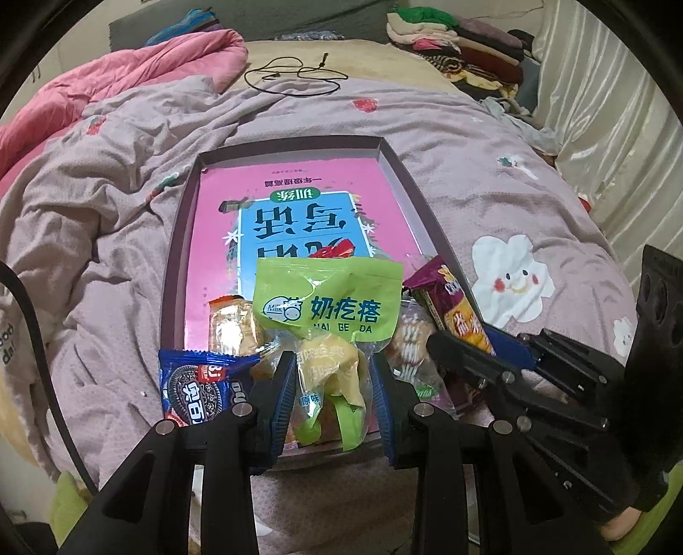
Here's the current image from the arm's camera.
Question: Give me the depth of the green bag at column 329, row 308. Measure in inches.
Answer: 5.0 inches

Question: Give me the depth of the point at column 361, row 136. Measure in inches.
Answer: 10.9 inches

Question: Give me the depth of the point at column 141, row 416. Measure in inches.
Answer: 5.5 inches

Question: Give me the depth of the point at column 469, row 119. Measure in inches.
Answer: 17.0 inches

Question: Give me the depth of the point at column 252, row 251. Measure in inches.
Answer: 8.5 inches

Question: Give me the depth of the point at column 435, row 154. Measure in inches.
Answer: 12.8 inches

